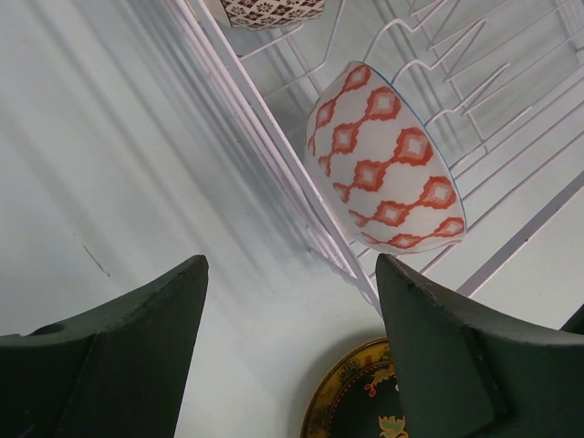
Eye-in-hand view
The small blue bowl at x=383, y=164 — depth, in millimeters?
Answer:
Depth: 143 millimeters.
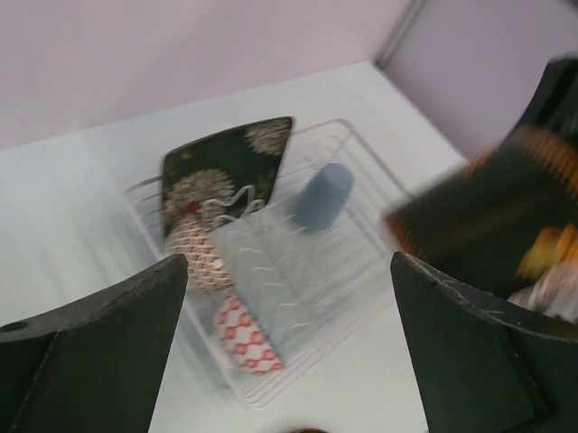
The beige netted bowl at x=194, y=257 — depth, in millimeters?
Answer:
Depth: 419 millimeters.
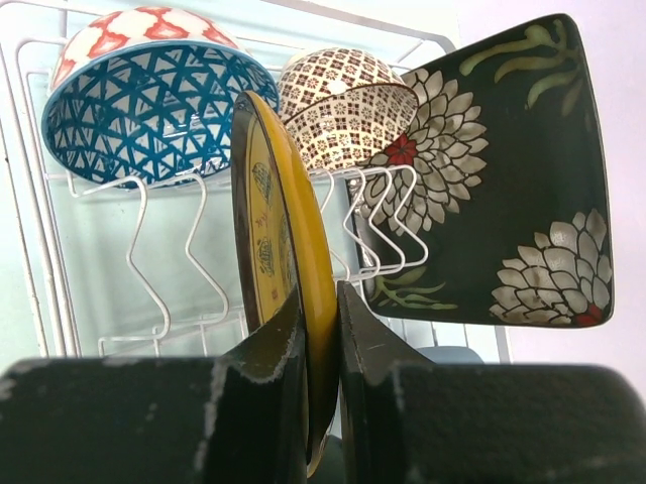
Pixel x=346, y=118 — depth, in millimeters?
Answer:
Depth: 307 millimeters.
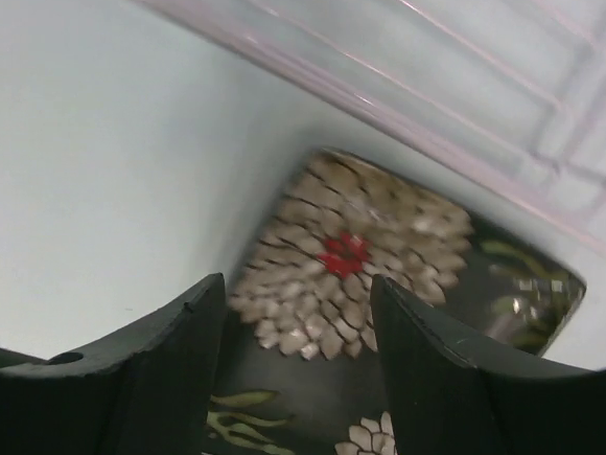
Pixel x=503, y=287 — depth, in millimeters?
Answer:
Depth: 236 millimeters.
